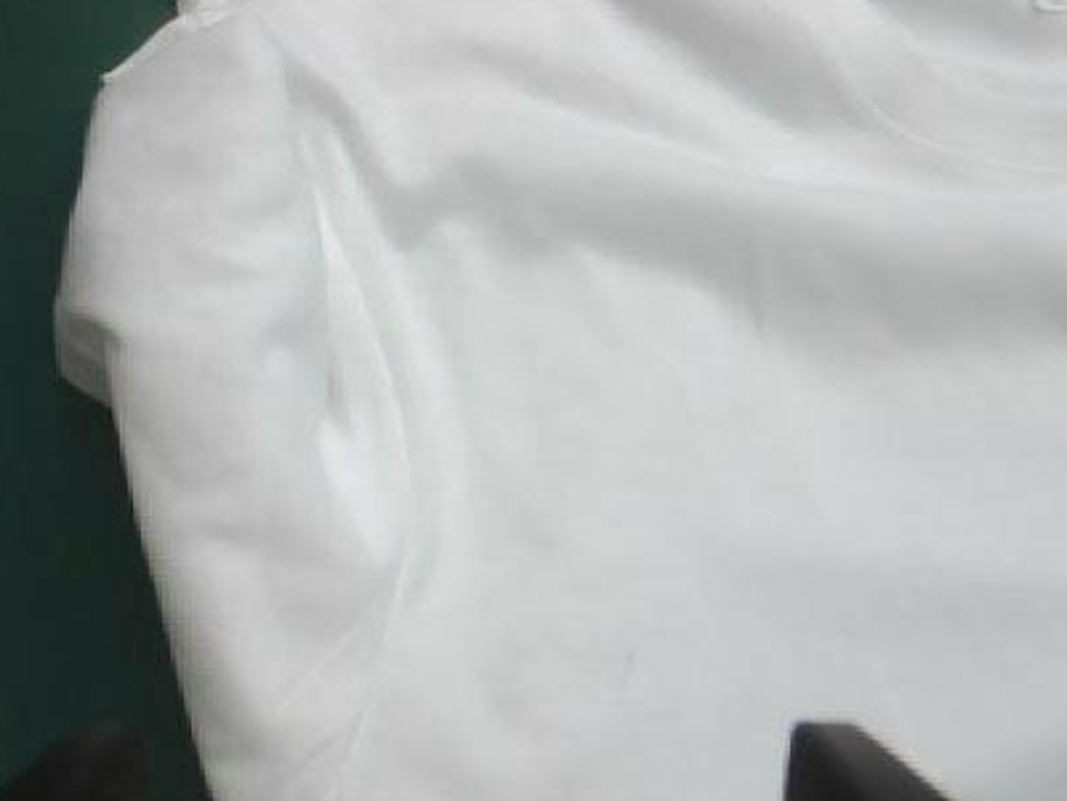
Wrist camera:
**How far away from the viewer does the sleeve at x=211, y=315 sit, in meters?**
0.316 m

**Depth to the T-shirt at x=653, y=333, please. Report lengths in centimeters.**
35.5 cm

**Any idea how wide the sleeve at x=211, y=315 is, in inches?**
2.9 in

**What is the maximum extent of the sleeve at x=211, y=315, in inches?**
7.3 in

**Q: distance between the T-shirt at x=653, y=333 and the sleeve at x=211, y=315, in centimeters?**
11.8 cm

